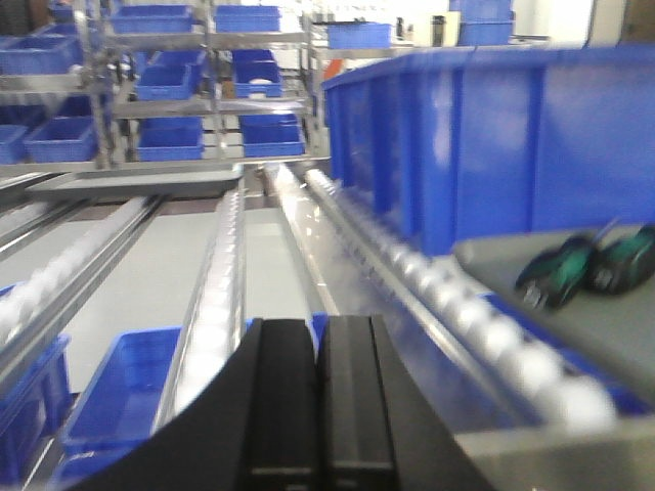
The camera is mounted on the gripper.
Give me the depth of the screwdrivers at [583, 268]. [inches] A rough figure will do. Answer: About 13 in.
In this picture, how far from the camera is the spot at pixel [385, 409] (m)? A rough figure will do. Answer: About 0.08 m.
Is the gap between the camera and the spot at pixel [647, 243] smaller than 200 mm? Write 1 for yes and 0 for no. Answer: 0
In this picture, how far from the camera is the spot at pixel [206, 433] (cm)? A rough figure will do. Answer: About 7 cm.
